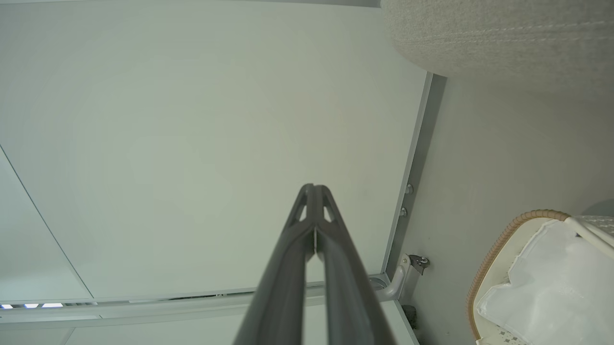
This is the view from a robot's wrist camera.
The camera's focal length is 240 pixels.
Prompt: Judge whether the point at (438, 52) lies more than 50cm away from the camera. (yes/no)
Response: no

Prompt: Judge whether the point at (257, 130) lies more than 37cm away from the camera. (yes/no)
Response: yes

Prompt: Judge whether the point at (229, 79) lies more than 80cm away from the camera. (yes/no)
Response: no

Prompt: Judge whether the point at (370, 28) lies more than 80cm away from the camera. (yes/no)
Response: no

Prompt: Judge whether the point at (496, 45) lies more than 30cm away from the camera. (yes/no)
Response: no

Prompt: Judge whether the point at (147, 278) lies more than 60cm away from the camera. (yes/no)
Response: yes

